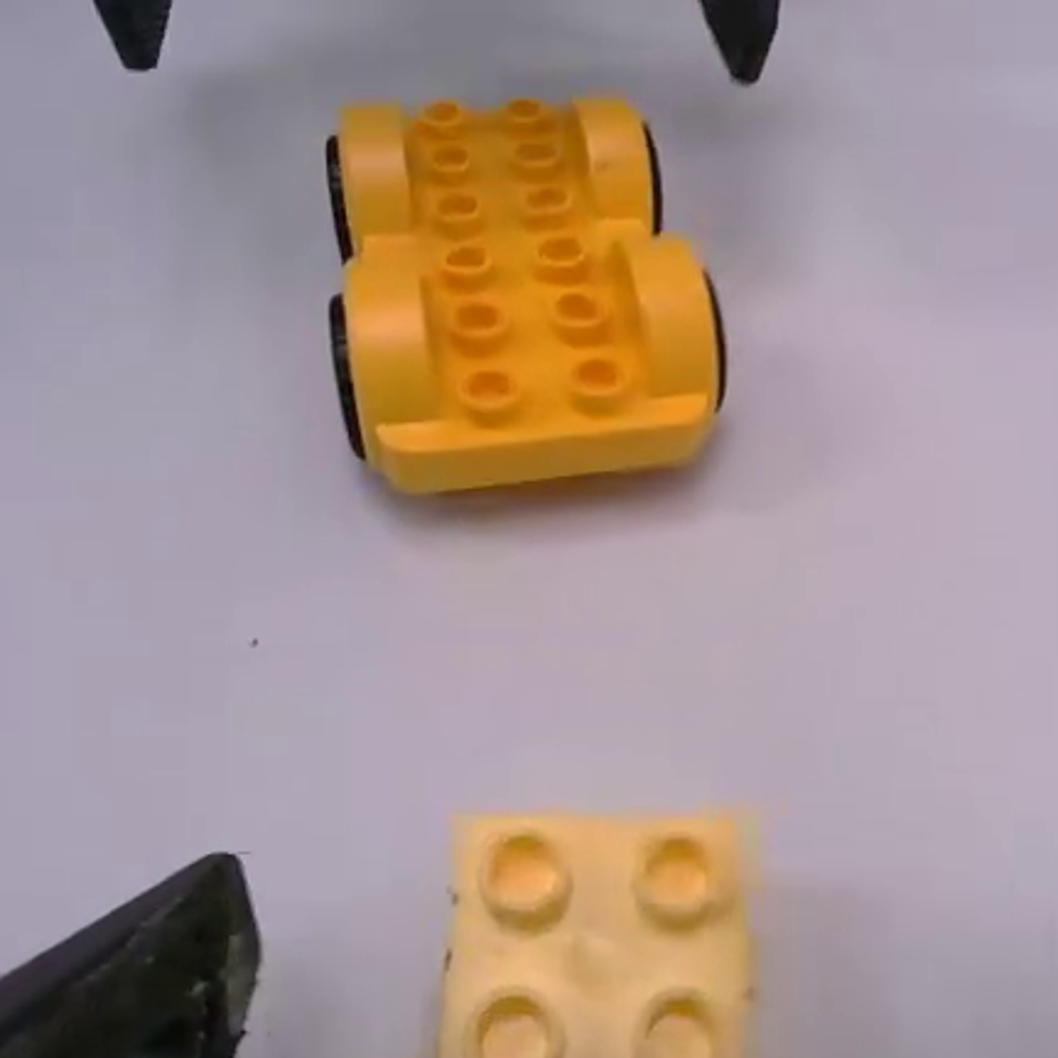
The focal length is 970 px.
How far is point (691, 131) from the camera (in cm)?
24.0
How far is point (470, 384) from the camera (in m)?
0.146
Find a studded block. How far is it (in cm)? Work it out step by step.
Location: (600, 968)
Edges: (445, 970), (752, 970)
Apparent size = 752 − 445 = 307 px
Actual size ≈ 3.1 cm
Depth = focal length × actual size / apparent size = 970 × 3.1 / 307 = 9.8 cm
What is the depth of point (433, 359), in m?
0.150
